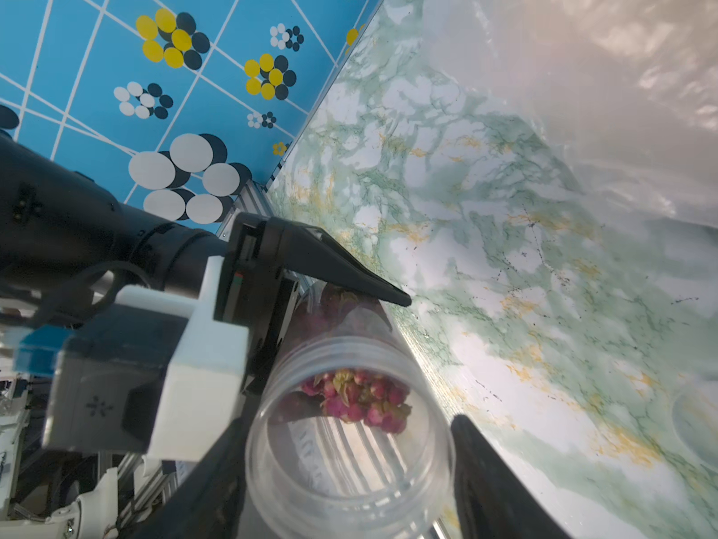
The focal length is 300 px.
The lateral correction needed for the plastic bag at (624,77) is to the right.
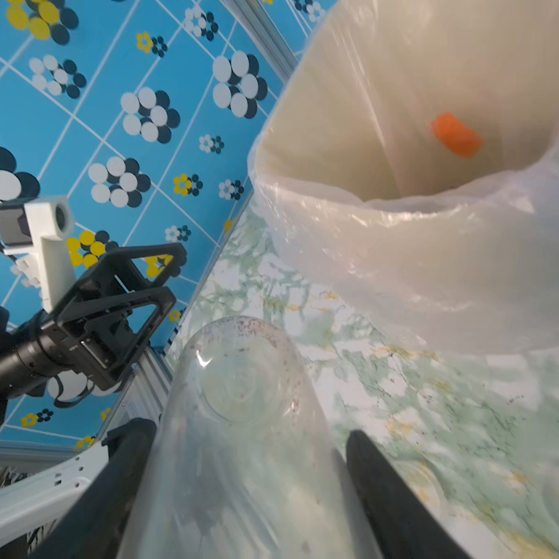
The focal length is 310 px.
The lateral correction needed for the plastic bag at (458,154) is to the right.
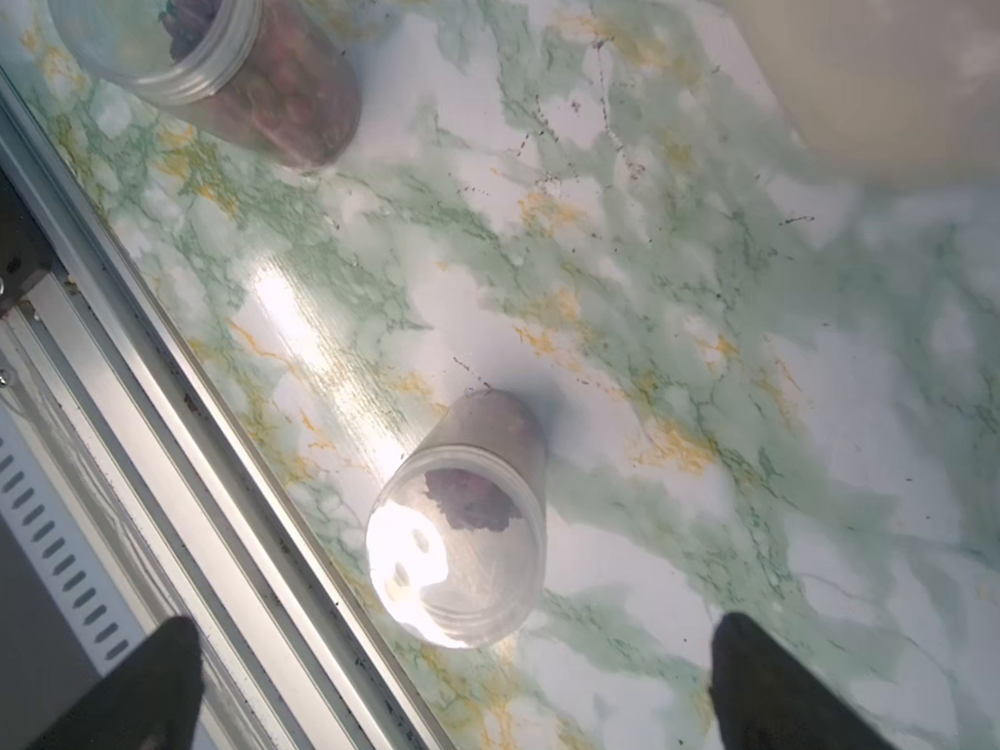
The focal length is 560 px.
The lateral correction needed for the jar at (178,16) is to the left.
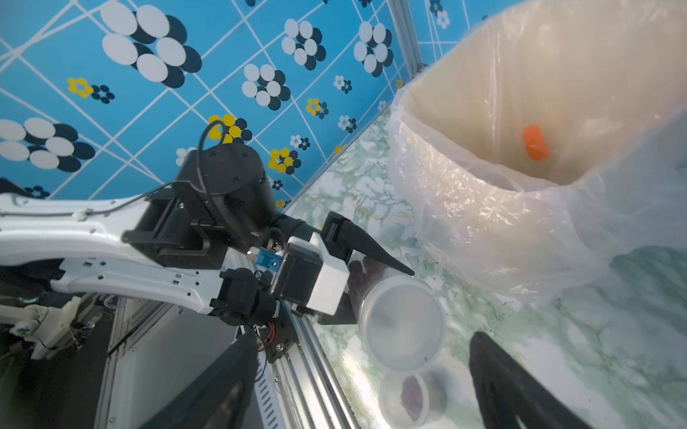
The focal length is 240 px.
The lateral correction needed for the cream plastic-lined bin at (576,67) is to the right.
